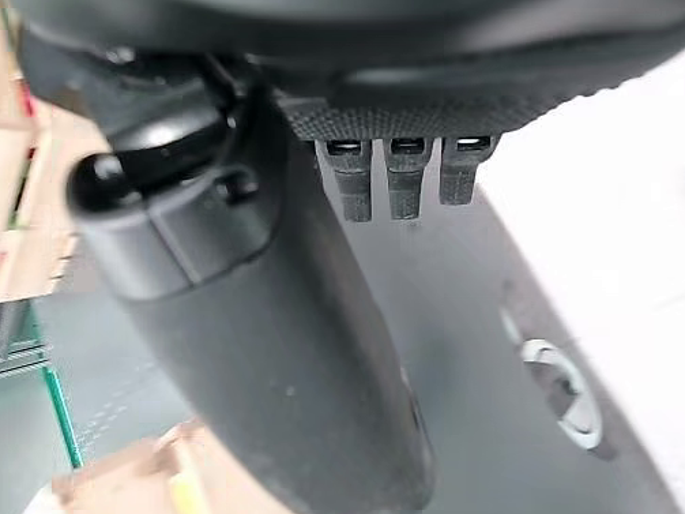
Comparing how far the point at (17, 79) and the point at (232, 257) are from the camera, the nearer is the point at (232, 257).
Judging by eye, the point at (398, 101) is 61 mm from the camera.
Given the point at (63, 510) and the point at (470, 104), the farther one from the lens is the point at (63, 510).
